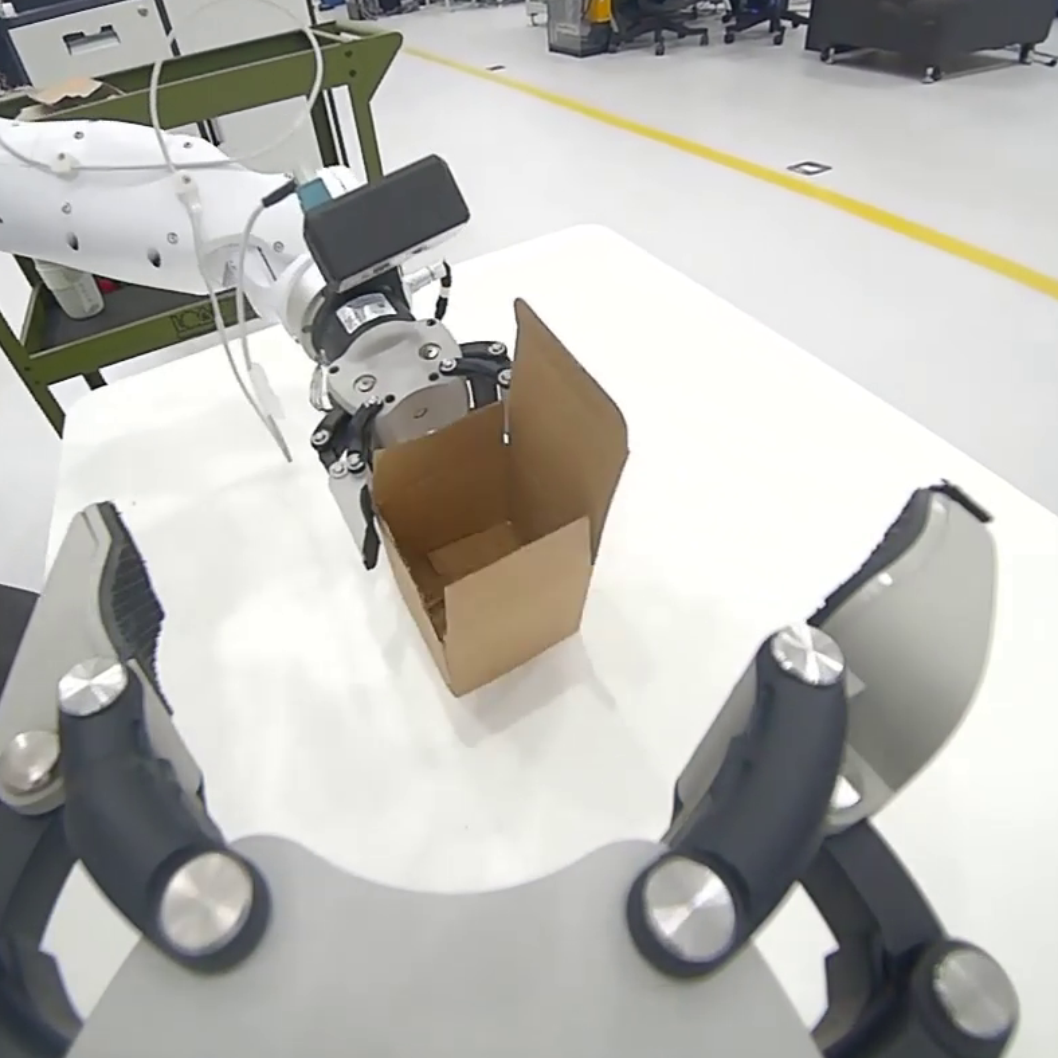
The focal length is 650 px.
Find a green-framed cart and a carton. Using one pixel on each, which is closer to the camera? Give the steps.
Green-framed cart: pixel (51, 349), depth ≈ 97.9 cm
Carton: pixel (493, 506), depth ≈ 39.2 cm
Depths: 39.2 < 97.9
Closer to the camera: carton
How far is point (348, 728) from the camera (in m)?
0.344
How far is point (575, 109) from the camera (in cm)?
308.1
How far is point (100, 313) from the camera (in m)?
1.148
